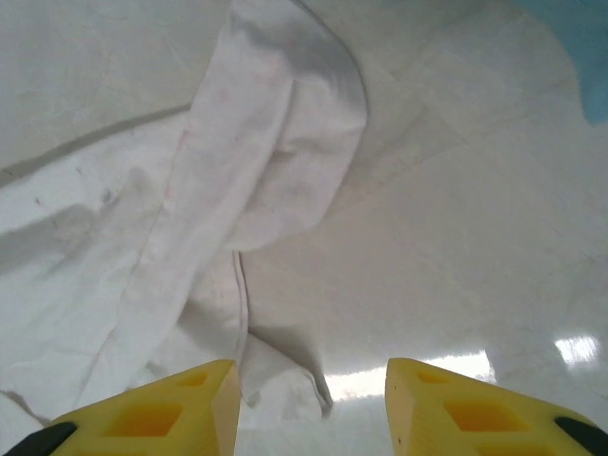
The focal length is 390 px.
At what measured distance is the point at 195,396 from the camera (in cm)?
7.2

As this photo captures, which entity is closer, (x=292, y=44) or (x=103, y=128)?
(x=292, y=44)

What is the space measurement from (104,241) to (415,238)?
20.3cm

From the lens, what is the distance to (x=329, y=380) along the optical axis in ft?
0.80

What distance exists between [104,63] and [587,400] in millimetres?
331

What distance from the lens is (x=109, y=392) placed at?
298 millimetres

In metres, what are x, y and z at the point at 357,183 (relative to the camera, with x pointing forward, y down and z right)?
(0.211, -0.024, 0.029)

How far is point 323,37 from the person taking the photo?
0.20m

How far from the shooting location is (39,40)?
0.800 ft

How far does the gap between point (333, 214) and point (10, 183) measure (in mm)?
234

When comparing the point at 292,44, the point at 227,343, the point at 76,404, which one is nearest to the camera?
the point at 292,44

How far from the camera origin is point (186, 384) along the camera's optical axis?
0.08m

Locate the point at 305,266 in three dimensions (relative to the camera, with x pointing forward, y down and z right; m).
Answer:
(0.230, 0.023, 0.001)

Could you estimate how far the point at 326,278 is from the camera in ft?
0.75

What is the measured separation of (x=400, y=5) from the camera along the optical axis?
186 mm

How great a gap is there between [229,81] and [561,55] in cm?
16.2

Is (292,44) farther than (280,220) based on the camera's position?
No
